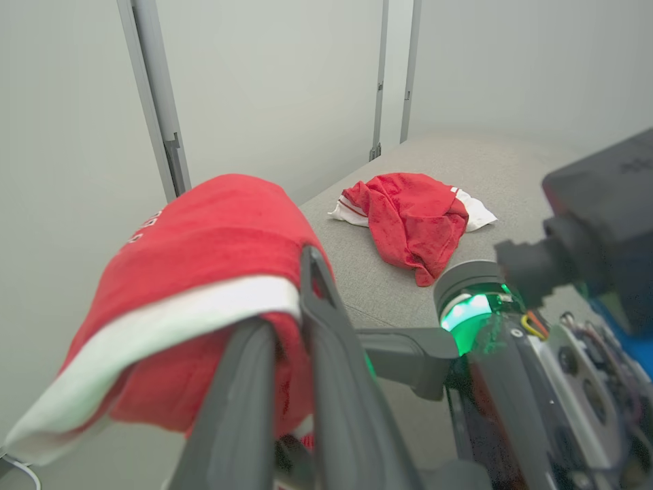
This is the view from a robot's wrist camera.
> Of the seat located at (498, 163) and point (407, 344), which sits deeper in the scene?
the seat located at (498, 163)
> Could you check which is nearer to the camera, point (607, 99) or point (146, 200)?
point (146, 200)
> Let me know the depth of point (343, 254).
roughly 20.8 in
